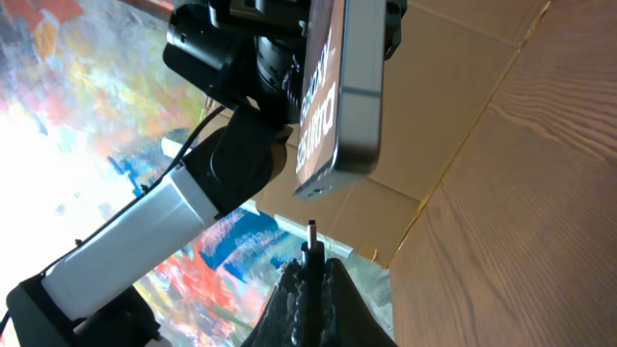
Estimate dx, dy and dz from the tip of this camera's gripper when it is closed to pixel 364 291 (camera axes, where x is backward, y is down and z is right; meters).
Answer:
(-0.801, 0.309, 0.170)

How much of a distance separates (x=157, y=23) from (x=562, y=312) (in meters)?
0.935

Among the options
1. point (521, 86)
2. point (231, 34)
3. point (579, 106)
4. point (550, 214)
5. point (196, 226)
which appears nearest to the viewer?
point (231, 34)

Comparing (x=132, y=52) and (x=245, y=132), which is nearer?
(x=245, y=132)

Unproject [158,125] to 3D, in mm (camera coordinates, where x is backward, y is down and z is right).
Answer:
(-873, -129, -412)

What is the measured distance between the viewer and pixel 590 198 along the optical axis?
0.312 m

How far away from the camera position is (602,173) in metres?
0.312

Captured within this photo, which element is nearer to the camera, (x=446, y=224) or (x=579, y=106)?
(x=579, y=106)

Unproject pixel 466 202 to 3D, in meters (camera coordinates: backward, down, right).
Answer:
(-0.569, 0.057, 0.293)

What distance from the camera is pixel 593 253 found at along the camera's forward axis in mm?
284

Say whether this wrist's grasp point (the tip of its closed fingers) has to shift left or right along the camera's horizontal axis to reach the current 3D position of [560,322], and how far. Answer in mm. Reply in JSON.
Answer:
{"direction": "right", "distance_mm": 236}

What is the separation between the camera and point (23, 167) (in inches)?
40.07

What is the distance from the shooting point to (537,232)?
0.361 metres

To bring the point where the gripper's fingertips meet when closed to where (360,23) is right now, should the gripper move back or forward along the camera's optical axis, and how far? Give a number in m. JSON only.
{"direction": "back", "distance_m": 0.036}

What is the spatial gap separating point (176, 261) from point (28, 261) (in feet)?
2.029

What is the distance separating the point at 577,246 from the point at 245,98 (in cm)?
34.7

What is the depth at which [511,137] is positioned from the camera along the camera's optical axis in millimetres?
510

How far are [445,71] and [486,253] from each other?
39.8 cm

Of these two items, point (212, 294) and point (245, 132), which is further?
point (212, 294)

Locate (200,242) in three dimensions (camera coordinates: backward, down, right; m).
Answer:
(-0.990, 0.224, -0.335)

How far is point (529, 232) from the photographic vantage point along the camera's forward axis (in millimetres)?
373

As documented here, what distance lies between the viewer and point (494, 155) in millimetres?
540

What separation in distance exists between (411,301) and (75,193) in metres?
1.048

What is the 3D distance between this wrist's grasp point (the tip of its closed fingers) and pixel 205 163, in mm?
166

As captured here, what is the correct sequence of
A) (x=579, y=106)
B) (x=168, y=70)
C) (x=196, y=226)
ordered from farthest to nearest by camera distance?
(x=168, y=70) > (x=579, y=106) > (x=196, y=226)

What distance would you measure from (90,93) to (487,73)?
102.4 cm

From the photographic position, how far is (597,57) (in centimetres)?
39.4
